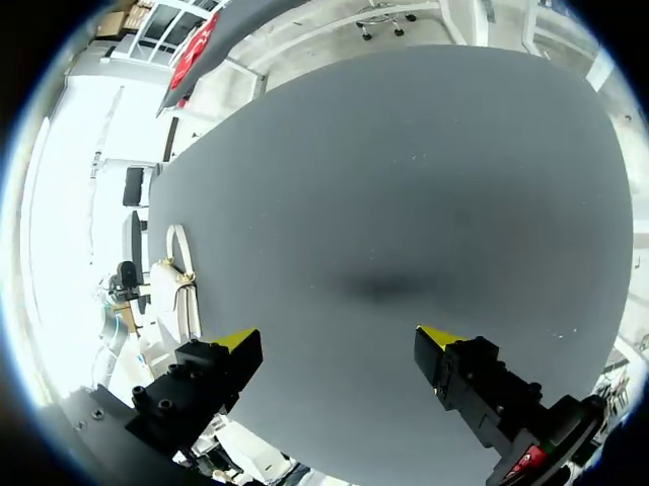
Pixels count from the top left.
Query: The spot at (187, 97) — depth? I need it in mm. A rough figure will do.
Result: 2074
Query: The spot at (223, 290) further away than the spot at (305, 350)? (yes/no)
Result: Yes.
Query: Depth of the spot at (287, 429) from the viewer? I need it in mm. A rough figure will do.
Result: 280
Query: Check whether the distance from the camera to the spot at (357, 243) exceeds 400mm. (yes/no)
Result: No.
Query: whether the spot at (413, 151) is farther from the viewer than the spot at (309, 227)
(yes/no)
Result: No.
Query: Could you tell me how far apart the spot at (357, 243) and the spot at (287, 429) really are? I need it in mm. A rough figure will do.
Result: 357
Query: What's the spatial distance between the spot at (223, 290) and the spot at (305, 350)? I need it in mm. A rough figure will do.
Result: 175
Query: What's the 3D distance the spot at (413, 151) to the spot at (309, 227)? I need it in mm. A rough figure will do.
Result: 129
